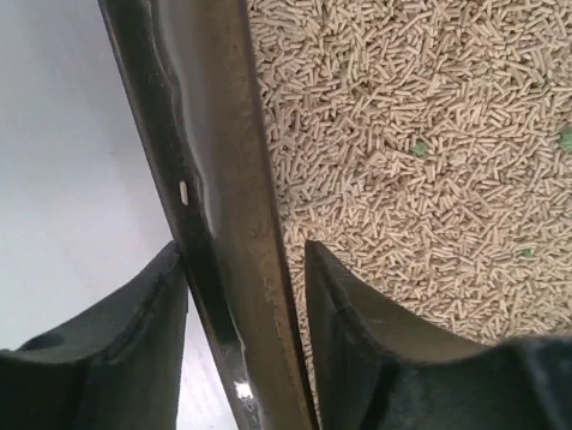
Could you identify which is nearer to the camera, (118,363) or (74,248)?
(118,363)

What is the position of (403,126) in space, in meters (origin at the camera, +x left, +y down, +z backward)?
(-0.043, -0.032, -0.173)

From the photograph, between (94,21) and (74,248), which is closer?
(94,21)

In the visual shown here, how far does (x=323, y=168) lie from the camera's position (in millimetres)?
173

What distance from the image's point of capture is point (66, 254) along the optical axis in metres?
0.187

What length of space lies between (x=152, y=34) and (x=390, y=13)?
9.2 cm

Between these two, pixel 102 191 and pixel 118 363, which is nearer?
pixel 118 363

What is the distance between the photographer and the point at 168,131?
0.376 ft

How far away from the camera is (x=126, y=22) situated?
106mm

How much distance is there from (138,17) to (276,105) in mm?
68

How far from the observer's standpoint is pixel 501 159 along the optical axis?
0.183 meters

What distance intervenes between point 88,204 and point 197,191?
89 millimetres

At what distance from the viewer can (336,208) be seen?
17.8 cm

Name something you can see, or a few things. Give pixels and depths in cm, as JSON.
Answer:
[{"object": "litter", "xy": [432, 121], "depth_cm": 17.4}]

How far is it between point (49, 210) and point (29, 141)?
0.029 m

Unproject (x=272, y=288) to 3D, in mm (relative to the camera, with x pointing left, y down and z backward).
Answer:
(3, 18, -118)

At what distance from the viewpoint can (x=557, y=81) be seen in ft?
0.577

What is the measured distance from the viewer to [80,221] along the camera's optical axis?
0.184 m
